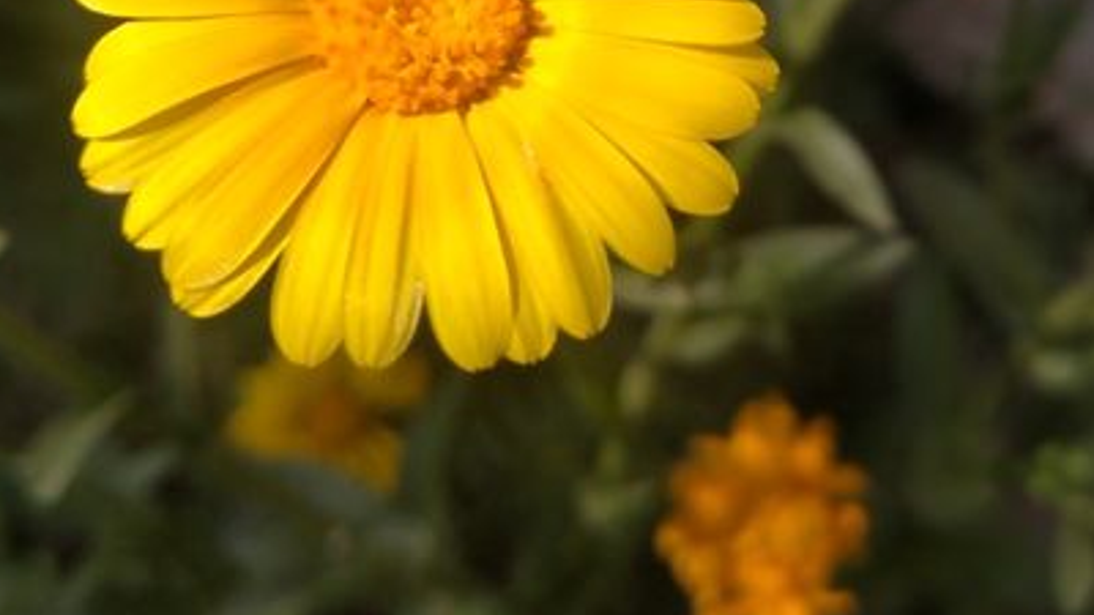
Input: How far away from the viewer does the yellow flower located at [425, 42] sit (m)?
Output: Roughly 0.273m from the viewpoint.
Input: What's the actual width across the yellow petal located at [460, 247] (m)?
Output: Approximately 0.007m.
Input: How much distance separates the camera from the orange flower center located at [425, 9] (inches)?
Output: Estimated at 10.7in.
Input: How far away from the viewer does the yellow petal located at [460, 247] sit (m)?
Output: Around 0.259m.
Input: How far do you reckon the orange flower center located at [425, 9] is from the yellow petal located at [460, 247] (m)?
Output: About 0.024m apart.
